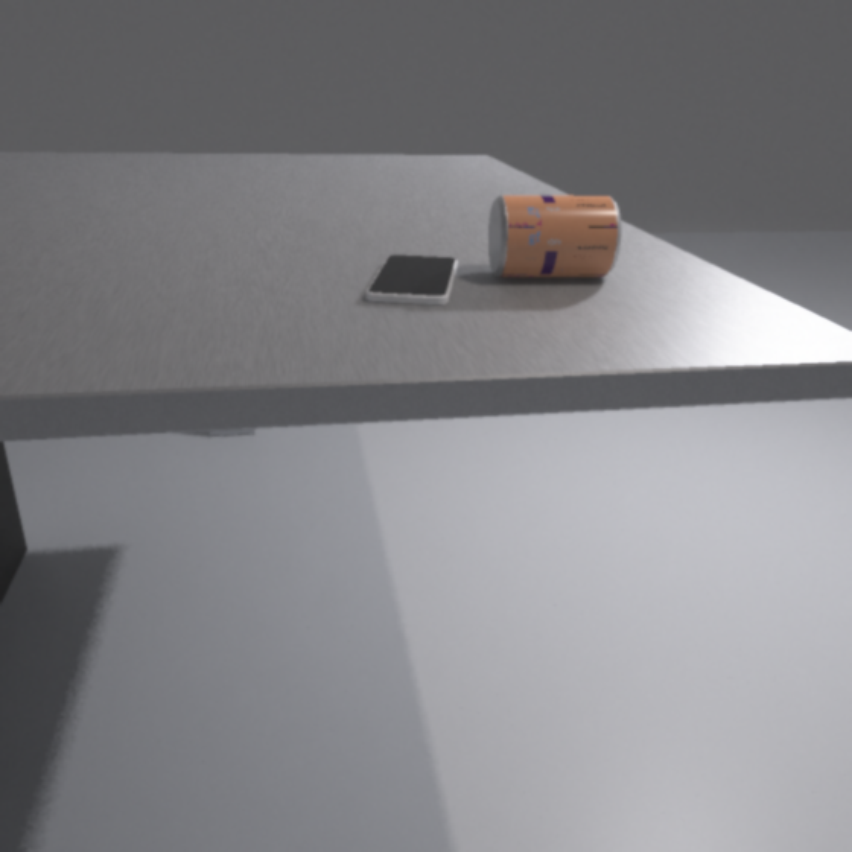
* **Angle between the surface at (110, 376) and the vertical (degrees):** 90°
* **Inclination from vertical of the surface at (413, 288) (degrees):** 89°
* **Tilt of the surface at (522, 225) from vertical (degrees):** 27°
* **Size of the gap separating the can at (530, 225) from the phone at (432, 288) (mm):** 31 mm
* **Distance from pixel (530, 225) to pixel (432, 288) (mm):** 109 mm
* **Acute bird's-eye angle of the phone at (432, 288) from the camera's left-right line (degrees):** 84°
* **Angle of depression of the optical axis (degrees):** 25°
